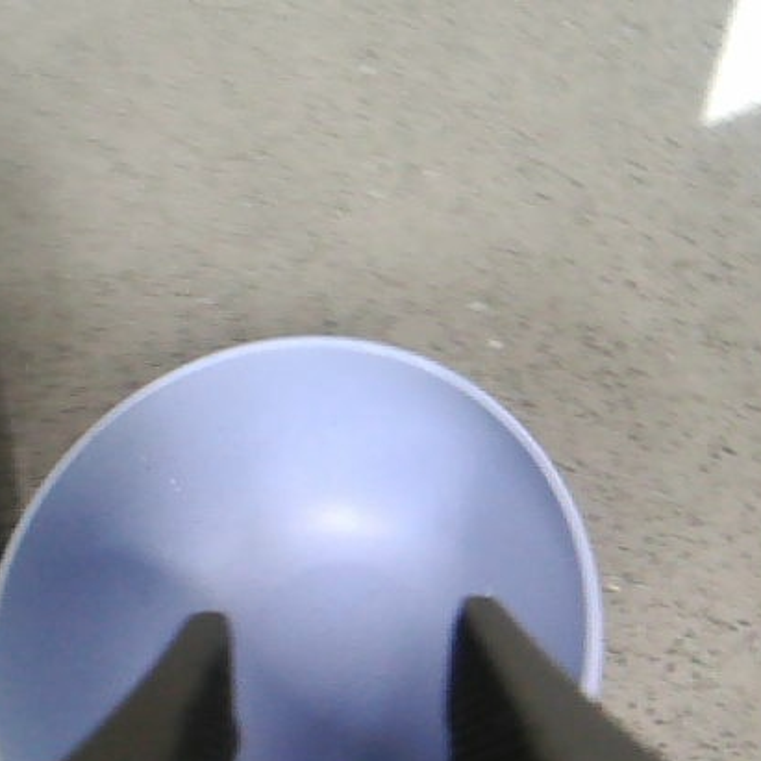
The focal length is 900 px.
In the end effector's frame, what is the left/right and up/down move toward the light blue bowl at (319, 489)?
0.6 cm to the left / 4.9 cm down
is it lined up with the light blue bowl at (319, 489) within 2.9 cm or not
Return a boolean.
False
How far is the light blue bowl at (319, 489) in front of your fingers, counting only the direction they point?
16.2 cm
